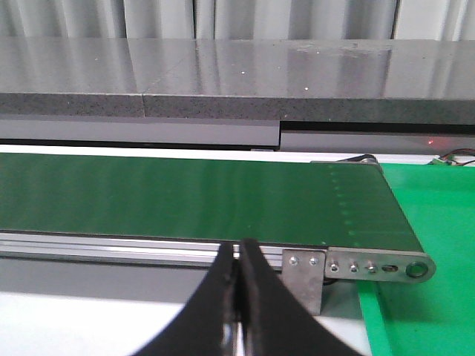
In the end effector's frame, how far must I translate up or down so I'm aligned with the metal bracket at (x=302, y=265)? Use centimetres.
down 10.2 cm
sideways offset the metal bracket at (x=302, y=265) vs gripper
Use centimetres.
right 5.1 cm
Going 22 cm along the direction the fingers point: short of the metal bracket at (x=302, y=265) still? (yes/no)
no
